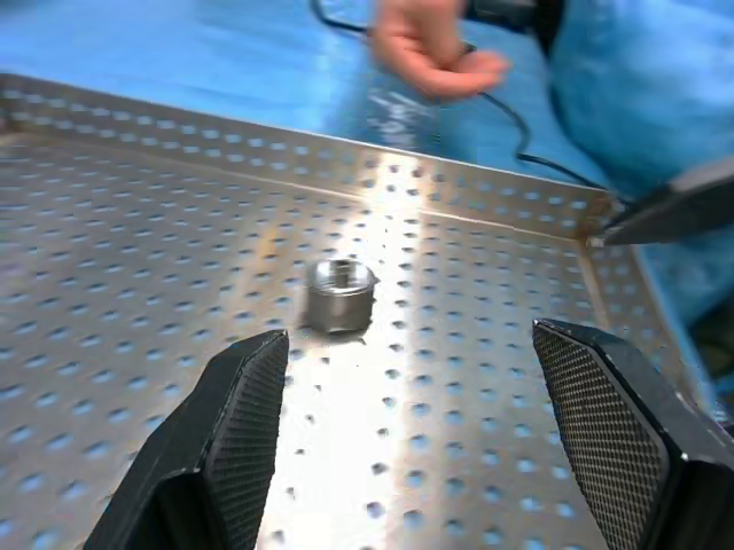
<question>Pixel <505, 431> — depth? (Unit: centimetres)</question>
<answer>Estimated at 22.1 cm.</answer>
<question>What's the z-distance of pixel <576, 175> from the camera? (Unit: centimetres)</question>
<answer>Estimated at 41.6 cm.</answer>
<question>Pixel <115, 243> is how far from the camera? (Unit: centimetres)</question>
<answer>Maybe 27.5 cm.</answer>
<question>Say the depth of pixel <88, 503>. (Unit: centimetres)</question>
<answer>About 17.9 cm from the camera.</answer>
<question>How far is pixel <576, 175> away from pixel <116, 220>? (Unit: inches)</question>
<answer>The distance is about 15.0 in.</answer>
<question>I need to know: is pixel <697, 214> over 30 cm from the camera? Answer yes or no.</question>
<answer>No.</answer>
